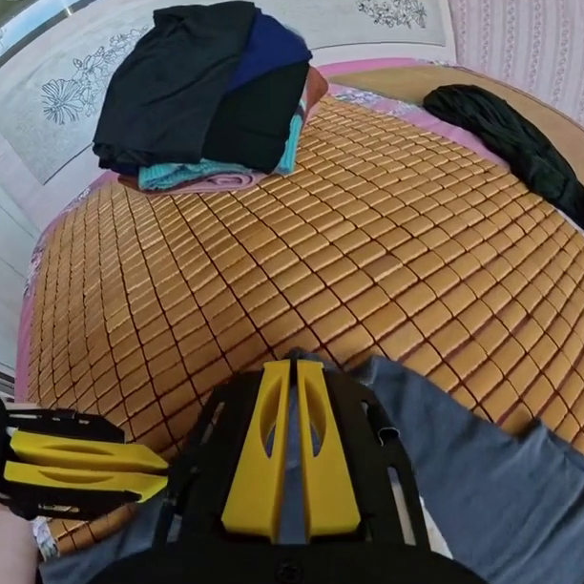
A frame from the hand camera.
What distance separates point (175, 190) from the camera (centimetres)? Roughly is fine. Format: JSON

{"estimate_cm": 40}

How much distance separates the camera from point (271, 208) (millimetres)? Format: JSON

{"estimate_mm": 332}

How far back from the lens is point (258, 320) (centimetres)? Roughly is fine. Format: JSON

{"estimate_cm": 24}

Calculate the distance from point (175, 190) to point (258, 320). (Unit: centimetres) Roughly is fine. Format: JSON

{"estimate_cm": 30}

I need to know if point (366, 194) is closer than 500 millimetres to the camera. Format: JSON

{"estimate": true}

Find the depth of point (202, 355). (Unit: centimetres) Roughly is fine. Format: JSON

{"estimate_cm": 23}

